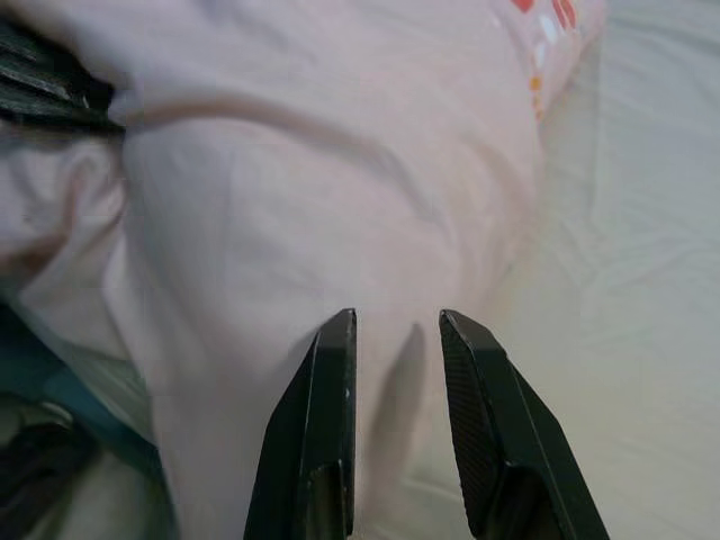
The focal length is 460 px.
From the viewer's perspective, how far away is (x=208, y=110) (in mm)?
133

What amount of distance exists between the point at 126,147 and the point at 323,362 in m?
0.109

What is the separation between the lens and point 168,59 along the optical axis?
13.2 cm

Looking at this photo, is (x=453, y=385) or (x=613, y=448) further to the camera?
(x=613, y=448)

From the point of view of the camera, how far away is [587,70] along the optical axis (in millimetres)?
467

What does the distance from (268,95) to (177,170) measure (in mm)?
35

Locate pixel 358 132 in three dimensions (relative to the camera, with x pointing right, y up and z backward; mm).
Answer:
(1, 42, -144)

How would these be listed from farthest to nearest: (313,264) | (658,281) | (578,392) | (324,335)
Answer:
(658,281)
(578,392)
(313,264)
(324,335)

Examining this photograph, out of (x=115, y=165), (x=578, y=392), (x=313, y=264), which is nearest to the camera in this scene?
(x=313, y=264)

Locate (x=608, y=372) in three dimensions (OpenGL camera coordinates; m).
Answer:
(0.120, -0.051, -0.214)

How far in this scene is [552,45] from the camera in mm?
318

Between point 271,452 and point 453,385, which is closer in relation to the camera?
point 271,452

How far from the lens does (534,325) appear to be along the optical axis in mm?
236

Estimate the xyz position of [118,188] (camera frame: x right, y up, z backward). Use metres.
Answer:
(-0.080, 0.026, -0.155)

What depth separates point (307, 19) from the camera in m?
0.150

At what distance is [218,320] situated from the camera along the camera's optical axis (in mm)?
124

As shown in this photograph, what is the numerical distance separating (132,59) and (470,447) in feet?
0.444

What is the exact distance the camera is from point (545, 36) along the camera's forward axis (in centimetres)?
30.4

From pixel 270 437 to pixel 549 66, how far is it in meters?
0.325

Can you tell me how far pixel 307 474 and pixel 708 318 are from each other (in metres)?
0.254

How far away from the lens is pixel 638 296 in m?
0.247

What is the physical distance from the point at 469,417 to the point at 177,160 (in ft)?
0.352

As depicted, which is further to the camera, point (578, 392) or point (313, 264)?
point (578, 392)
